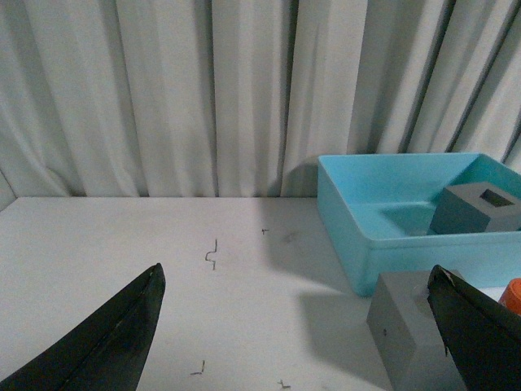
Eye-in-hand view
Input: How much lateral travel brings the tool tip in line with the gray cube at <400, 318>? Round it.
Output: 12 centimeters right
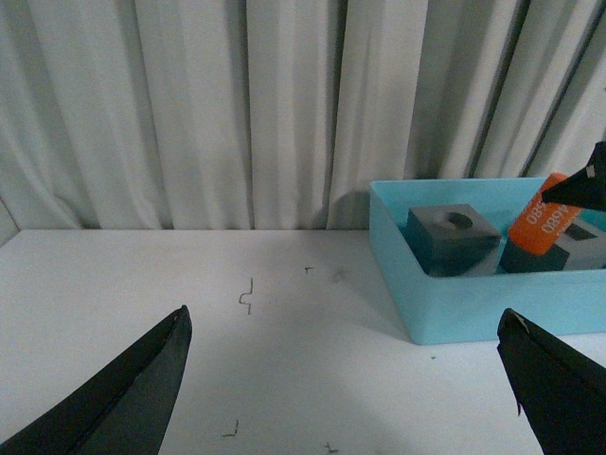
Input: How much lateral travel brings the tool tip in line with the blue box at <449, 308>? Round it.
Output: 14 centimeters right
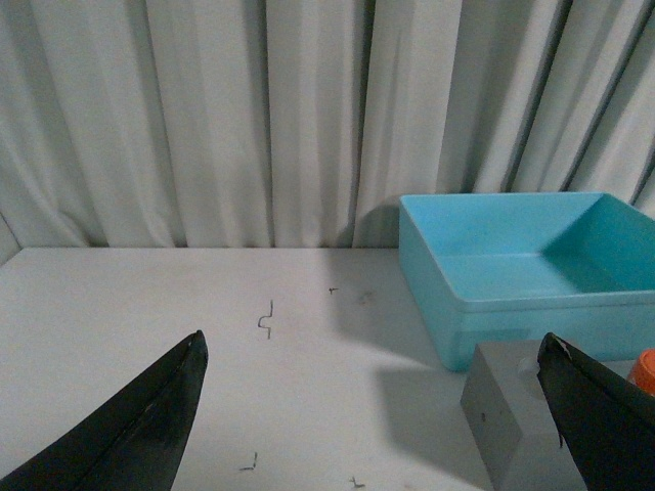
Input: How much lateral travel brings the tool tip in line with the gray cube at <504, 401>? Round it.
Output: 12 centimeters right
